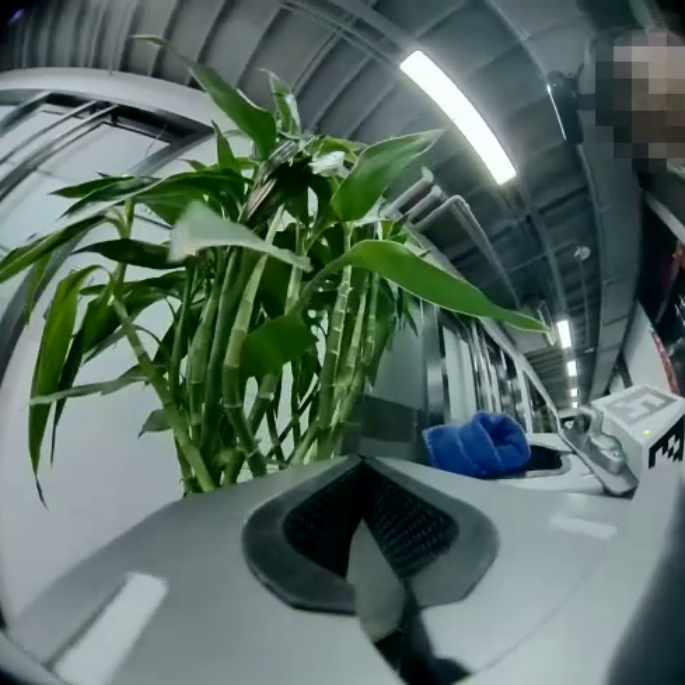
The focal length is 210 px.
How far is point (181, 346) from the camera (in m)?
0.244
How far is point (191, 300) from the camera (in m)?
0.263
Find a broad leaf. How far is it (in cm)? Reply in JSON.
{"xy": [278, 342], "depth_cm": 17.5}
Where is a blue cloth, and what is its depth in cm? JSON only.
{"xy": [489, 447], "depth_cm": 12.3}
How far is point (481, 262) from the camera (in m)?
2.241
